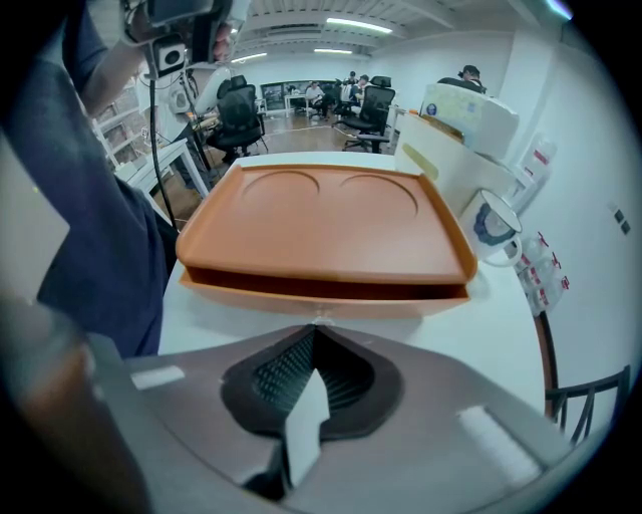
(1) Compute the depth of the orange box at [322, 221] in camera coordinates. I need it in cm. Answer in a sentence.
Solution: Seen from the camera, the orange box at [322, 221] lies at a depth of 12.3 centimeters.
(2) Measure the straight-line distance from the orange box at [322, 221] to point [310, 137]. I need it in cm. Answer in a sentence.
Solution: As the crow flies, the orange box at [322, 221] to point [310, 137] is 335.5 centimeters.
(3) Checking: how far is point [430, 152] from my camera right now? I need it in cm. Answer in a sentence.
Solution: Point [430, 152] sits 17.9 centimeters from the camera.
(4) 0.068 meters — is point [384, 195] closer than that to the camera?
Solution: no
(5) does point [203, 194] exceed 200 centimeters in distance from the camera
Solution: no
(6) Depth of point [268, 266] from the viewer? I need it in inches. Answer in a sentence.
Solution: Measured from the camera, point [268, 266] is 4.0 inches away.
